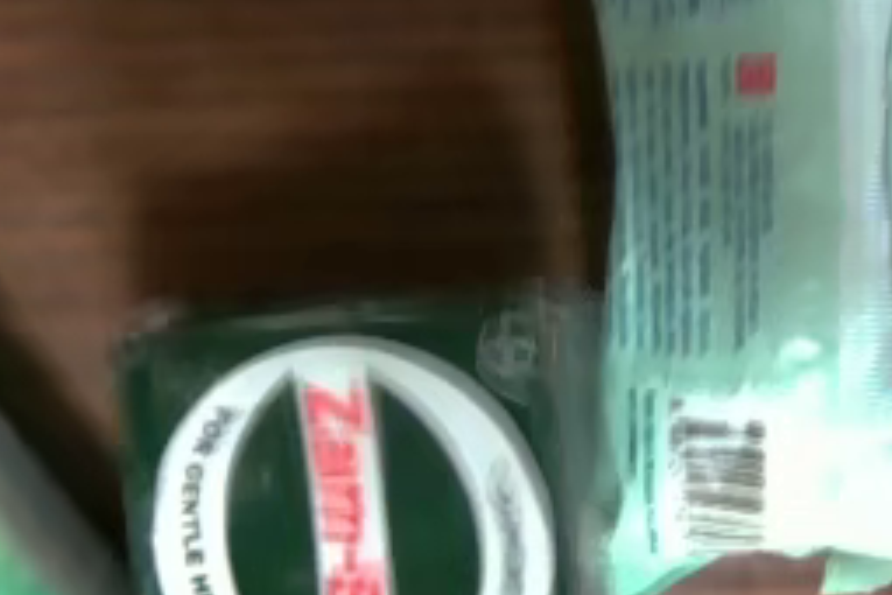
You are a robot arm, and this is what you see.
If we moved the barcode @ (718, 449) instead of the camera, which way sideways would it need to go to be horizontally centred in the photo?
left
Based on the image, is the barcode @ (718, 449) less than 2.8 cm across? Reply YES or NO.
YES
